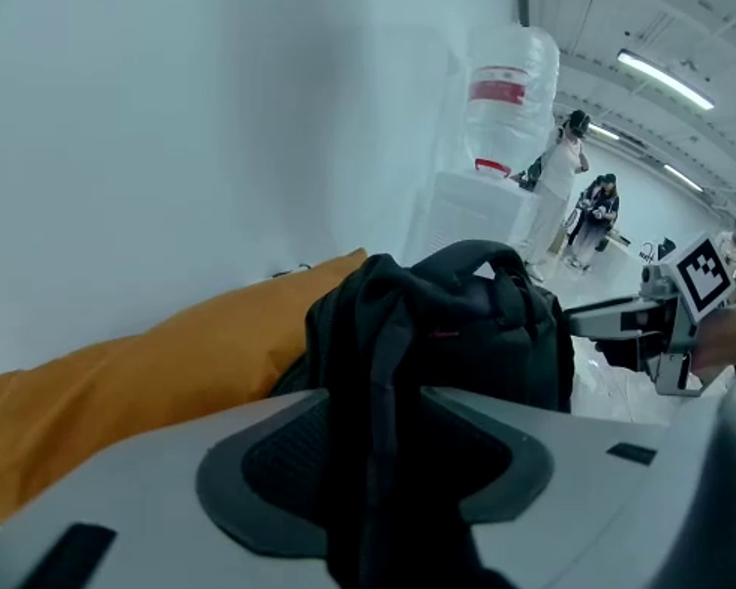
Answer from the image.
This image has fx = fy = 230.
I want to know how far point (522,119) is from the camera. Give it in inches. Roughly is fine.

Close to 17 inches.

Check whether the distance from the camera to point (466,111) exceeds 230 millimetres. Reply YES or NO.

YES.

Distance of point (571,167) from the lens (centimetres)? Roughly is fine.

The camera is 134 centimetres from point (571,167).

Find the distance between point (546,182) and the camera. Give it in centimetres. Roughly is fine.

About 150 centimetres.

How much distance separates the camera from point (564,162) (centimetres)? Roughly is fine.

135 centimetres from the camera.

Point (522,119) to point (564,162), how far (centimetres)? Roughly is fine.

Around 164 centimetres.

